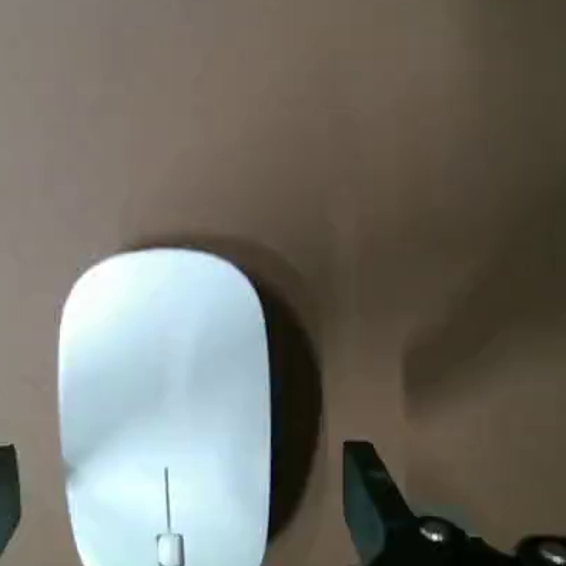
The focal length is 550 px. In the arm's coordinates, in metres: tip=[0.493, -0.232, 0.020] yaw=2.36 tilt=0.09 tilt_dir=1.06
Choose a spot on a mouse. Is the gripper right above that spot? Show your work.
Mouse: at (164, 412)
Where the gripper would land: (185, 449)
Gap right in the picture ≈ -0.005 m
Gap up in the picture ≈ 0.013 m
Picture right, in the arm's axes = (cos(yaw), sin(yaw)) = (cos(2.36), sin(2.36)) = (-0.710, 0.704)
Picture up, in the arm's axes = (-sin(yaw), cos(yaw)) = (-0.704, -0.710)
Move = gap right × picture right + gap up × picture up = -0.005 × (-0.710, 0.704) + 0.013 × (-0.704, -0.710) = (-0.006, -0.013) m
Target = tip + move = (0.493, -0.232) + (-0.006, -0.013) = (0.487, -0.245) m
Distance to move = √((-0.006)² + (-0.013)²) = 0.014 m
Lined up (within 0.02 m)? 0.014 < 0.02, so yes
